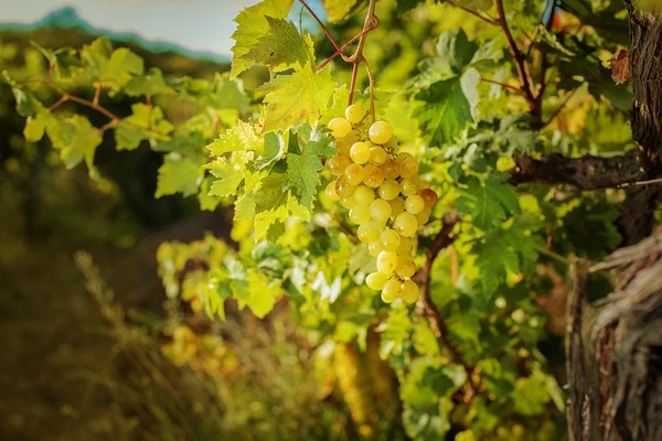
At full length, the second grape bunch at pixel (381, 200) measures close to 16.3 cm.
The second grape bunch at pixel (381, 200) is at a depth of 55.4 cm.
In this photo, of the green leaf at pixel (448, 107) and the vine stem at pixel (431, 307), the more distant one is the vine stem.
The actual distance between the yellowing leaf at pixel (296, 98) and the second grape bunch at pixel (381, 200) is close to 10.3 cm.
